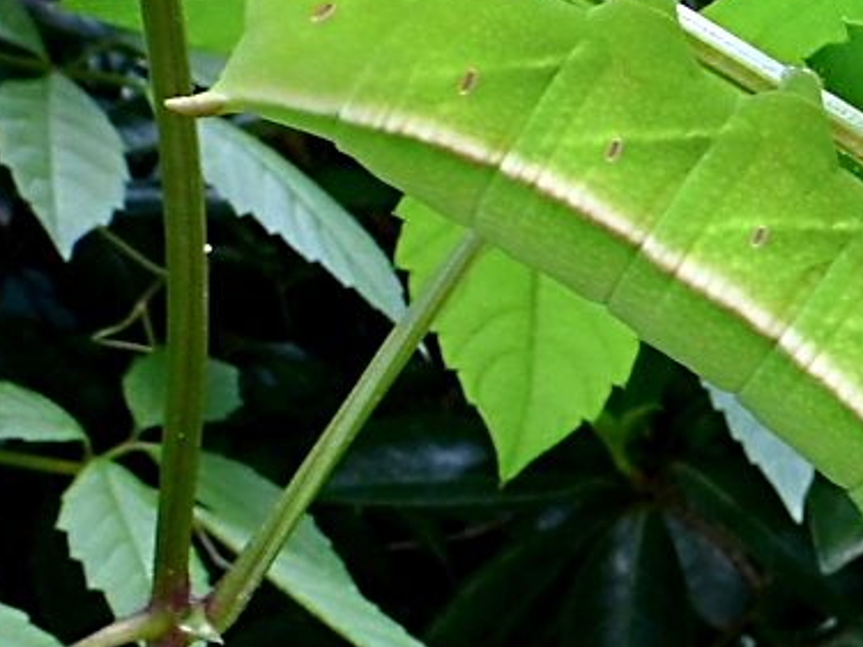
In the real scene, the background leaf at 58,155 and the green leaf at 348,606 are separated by 5.0 cm, point to point.
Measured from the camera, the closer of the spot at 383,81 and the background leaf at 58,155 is the spot at 383,81.
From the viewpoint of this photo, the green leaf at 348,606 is 18.6 cm away.
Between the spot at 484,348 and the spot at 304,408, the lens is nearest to the spot at 484,348.
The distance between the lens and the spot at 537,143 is 13.6 cm.
